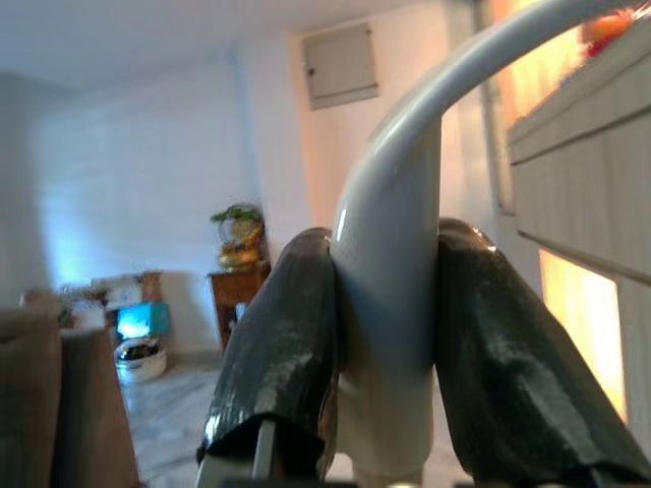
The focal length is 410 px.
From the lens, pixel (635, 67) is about 30.8 inches away.
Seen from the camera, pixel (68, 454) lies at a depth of 32.4 inches.
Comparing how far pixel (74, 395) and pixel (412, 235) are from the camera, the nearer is pixel (412, 235).
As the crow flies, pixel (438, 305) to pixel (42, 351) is 38.1 inches.
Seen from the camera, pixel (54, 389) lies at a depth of 32.2 inches.
